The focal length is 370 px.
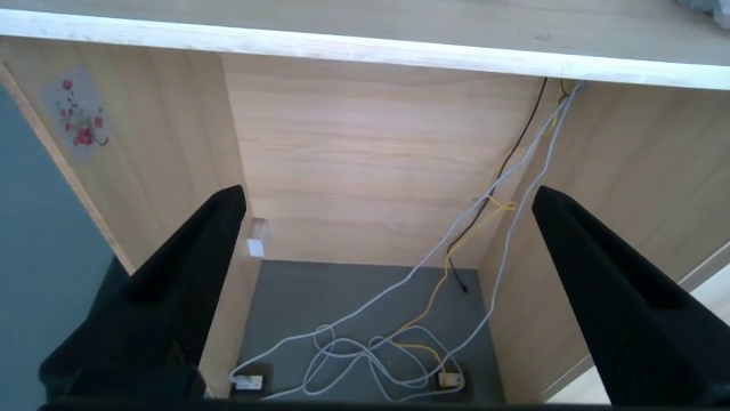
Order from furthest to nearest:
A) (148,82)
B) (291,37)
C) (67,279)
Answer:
(67,279), (148,82), (291,37)

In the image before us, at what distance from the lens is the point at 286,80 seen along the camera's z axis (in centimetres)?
71.0

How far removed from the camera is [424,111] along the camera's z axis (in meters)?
0.771

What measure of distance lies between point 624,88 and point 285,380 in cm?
91.8

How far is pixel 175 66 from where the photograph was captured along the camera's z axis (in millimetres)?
514

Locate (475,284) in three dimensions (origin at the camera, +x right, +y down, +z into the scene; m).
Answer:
(0.312, 0.194, 1.113)

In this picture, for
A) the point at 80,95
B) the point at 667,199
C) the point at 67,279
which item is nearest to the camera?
the point at 80,95

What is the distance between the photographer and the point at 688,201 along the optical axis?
492 mm

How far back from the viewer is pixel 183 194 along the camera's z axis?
572 mm

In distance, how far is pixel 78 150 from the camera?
1.150 feet

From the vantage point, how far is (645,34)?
292 mm

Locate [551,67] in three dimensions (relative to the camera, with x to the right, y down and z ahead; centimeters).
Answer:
(12.6, -10.4, 26.0)

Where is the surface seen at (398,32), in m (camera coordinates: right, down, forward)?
(0.021, -0.126, 0.255)

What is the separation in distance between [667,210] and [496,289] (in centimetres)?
53.3

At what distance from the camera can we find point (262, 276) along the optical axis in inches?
43.00

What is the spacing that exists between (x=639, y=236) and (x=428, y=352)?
58.6 centimetres

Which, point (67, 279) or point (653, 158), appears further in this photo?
point (67, 279)

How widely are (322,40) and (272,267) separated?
93.5cm

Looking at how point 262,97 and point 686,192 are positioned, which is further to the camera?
point 262,97

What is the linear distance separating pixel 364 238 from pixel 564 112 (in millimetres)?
562

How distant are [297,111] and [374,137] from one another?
0.171 metres

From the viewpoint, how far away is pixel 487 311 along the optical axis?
1.058 metres

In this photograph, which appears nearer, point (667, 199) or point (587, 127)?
point (667, 199)
